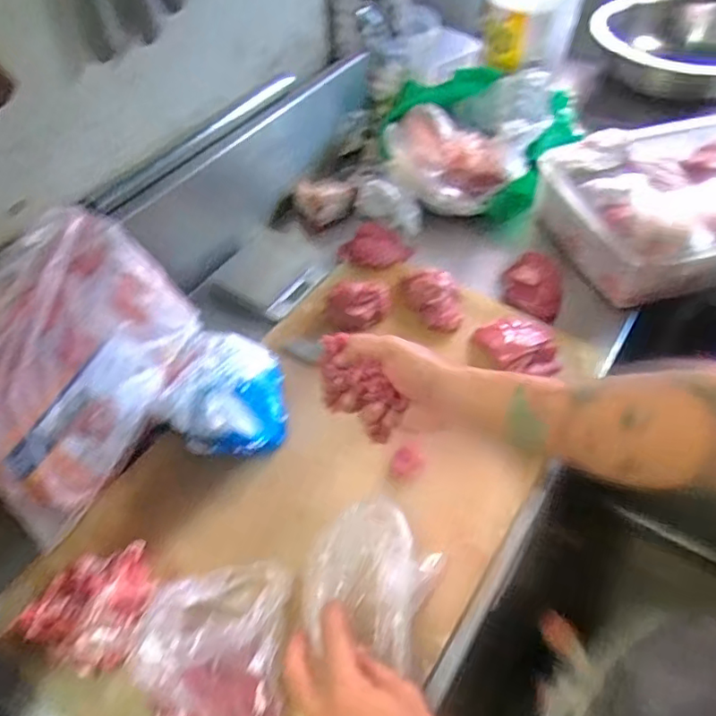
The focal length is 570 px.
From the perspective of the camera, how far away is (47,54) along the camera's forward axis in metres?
0.524

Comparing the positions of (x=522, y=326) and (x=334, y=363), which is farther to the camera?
(x=522, y=326)

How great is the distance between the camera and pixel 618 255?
70.6 centimetres

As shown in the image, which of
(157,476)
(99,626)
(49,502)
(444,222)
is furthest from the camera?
(444,222)

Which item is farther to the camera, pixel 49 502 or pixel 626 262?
pixel 626 262

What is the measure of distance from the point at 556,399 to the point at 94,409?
1.434 feet

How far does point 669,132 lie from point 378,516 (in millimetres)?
775

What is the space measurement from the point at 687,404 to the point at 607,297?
15.88 inches

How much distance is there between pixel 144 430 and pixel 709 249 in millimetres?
693

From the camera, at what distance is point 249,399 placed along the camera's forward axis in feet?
1.943

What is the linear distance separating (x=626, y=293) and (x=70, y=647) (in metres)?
0.697

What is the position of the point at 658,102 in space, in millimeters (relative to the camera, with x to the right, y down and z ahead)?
(616, -524, 1164)

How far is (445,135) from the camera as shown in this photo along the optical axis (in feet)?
2.737

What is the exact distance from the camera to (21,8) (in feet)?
1.612

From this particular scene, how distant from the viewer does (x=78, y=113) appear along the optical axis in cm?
56.9

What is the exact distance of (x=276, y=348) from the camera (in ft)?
2.258

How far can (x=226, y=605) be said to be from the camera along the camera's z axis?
1.586ft

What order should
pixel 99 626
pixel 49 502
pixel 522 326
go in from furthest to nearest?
pixel 522 326 → pixel 49 502 → pixel 99 626

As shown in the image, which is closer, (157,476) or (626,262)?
(157,476)

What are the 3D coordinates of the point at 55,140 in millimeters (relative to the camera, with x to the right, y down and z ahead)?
(-298, -214, 558)

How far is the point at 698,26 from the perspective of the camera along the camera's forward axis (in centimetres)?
121.9

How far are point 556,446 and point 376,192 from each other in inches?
18.52

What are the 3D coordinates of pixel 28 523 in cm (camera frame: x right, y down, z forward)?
(-31.0, 15.5, 53.3)
